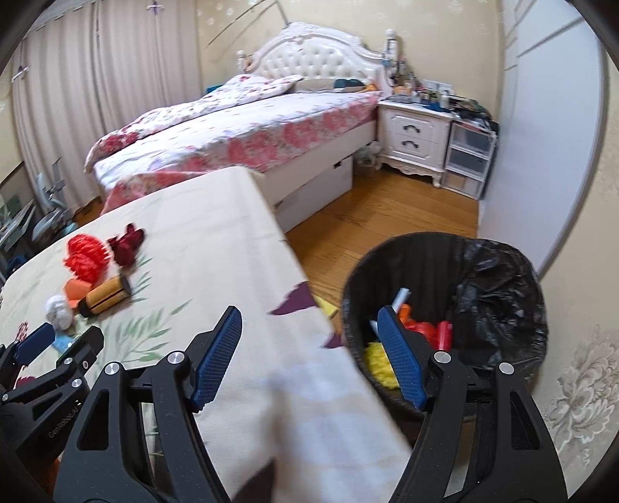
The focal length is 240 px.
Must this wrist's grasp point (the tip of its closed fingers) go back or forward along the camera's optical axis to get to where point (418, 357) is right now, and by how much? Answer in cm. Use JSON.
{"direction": "back", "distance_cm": 5.3}

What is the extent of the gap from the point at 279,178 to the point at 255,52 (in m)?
2.19

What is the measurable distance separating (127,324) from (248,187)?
229 millimetres

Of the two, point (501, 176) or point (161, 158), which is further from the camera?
point (501, 176)

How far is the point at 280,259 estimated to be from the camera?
0.20 metres

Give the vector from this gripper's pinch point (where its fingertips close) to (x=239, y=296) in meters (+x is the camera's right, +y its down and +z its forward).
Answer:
(-0.056, 0.000, 0.047)

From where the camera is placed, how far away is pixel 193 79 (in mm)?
2177

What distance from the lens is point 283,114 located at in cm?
88.4

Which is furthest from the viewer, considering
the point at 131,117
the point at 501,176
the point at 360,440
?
the point at 131,117

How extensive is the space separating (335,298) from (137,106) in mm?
2861

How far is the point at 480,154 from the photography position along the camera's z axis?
1.21 meters

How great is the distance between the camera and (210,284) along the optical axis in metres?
0.19

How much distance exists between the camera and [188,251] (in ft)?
0.72

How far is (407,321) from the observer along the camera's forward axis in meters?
0.29

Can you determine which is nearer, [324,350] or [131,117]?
[324,350]

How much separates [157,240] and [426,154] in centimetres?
167.7

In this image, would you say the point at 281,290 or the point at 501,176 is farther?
the point at 501,176

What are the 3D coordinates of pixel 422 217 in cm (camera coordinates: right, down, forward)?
(64.5, -18.6, 127.0)

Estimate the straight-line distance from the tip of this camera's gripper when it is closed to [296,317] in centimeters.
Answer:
3.4

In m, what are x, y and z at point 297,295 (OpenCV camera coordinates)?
(-0.010, 0.033, 0.174)

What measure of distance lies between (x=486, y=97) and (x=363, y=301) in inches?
77.81

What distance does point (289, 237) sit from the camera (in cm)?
120.7

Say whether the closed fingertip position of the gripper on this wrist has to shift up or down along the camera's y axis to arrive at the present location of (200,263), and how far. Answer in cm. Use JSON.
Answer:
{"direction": "up", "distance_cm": 2.3}

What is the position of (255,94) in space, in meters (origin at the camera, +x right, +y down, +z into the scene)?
(-0.397, -1.118, 1.418)

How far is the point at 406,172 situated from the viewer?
1.60 m

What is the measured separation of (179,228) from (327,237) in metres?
0.96

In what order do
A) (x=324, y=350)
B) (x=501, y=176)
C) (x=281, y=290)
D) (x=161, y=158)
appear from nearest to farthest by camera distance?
(x=324, y=350), (x=281, y=290), (x=161, y=158), (x=501, y=176)
